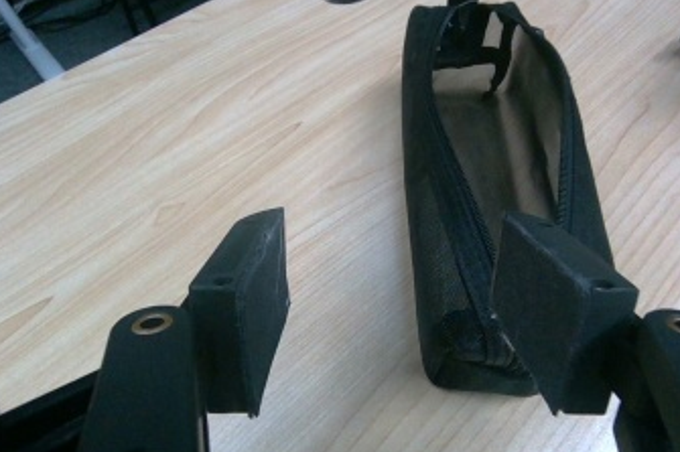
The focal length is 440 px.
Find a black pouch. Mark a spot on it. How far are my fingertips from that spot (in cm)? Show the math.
Where the fingertips would meet: pixel (388, 260), depth: about 11.4 cm
Black pouch: pixel (492, 134), depth: about 27.3 cm
Forward = object depth - fingertip depth = 27.3 - 11.4 = 15.9 cm
Right of the fingertips: about 7.8 cm
Down from the fingertips: about -6.8 cm
Straight-line distance = sqrt(forward^2 + right^2 + down^2) = sqrt(15.9^2 + 7.8^2 + (-6.8)^2) = 19.0 cm
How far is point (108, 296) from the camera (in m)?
0.230
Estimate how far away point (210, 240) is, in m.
0.246
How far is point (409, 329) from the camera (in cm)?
20.7
